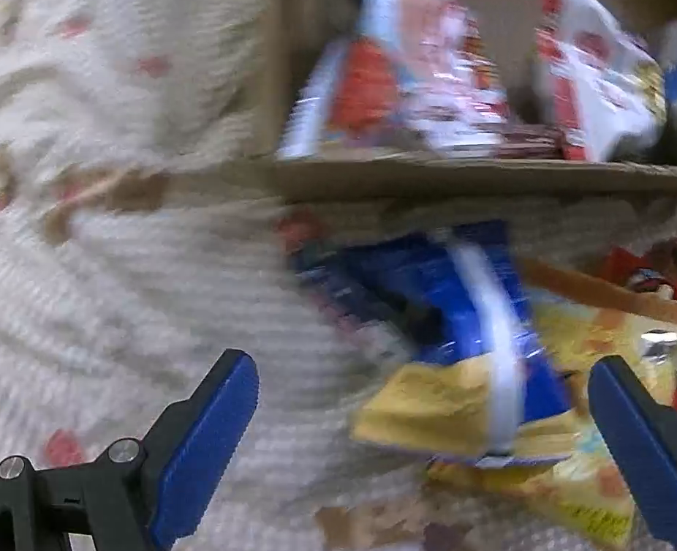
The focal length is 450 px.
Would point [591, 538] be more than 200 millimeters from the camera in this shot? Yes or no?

no

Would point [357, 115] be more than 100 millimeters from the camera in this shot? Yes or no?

yes

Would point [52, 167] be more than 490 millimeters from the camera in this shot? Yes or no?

no

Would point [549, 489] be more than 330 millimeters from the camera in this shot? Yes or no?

no

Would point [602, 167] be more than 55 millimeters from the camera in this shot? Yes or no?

yes

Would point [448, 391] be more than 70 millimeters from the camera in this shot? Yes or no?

yes

